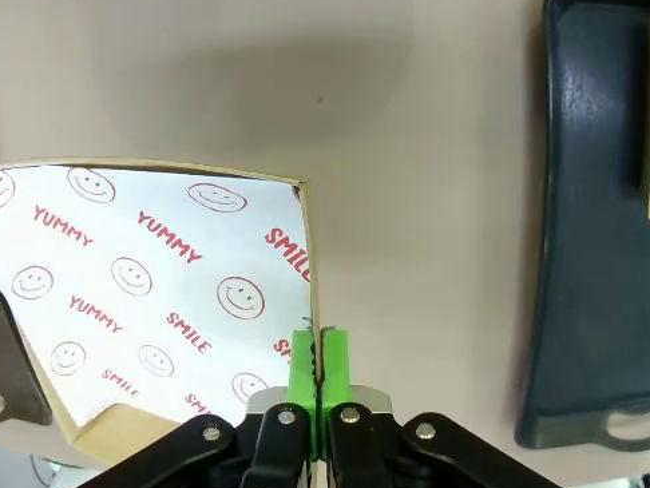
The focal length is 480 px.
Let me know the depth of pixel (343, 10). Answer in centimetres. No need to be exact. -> Looks like 29cm.
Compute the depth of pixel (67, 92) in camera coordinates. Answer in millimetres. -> Depth: 332mm.
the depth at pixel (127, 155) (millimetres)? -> I'd estimate 348mm.
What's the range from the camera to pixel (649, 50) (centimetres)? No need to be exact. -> I'd say 27cm.
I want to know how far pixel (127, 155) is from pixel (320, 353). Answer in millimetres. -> They're about 281mm apart.
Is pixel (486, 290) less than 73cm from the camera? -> Yes.
